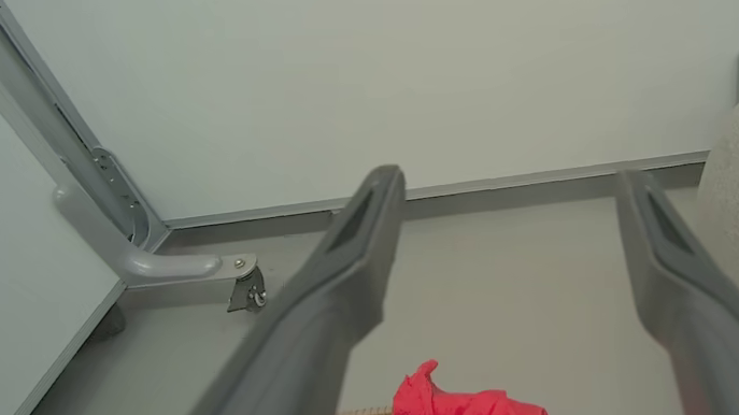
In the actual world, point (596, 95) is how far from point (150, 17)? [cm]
That's roughly 62.9 centimetres.
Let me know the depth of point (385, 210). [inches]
Roughly 3.9 inches.
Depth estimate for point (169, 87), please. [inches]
33.8 inches, roughly.
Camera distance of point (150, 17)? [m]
Estimated at 0.788 metres.
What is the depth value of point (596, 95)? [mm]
Roughly 674 millimetres from the viewpoint.
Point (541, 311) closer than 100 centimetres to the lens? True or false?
True
